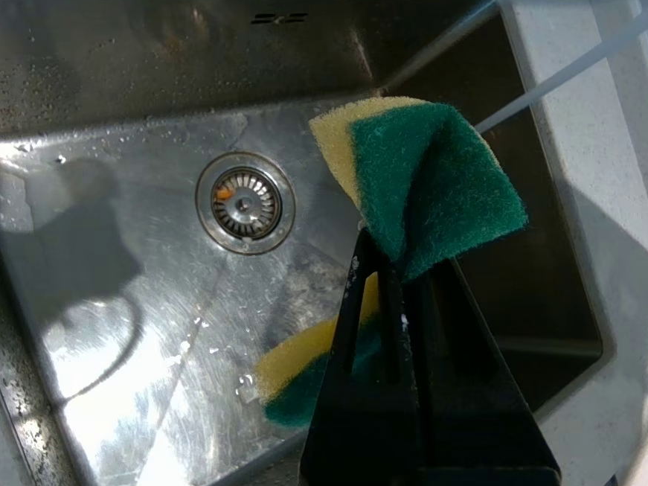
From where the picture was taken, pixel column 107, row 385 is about 456mm away.
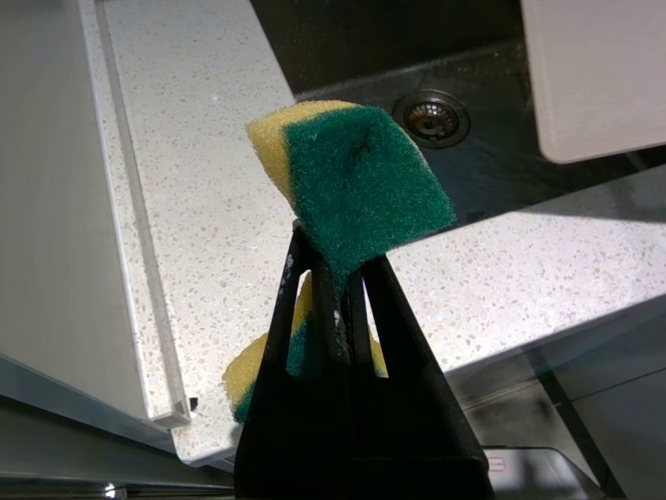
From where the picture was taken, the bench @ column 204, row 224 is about 297mm away.
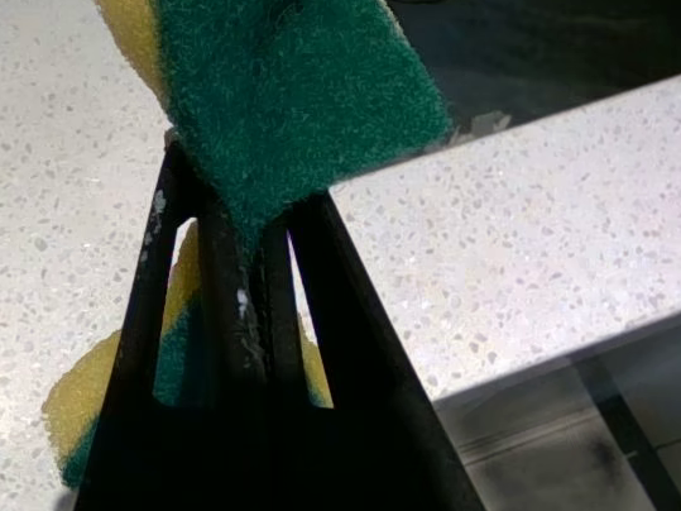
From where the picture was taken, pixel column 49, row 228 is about 270mm away.
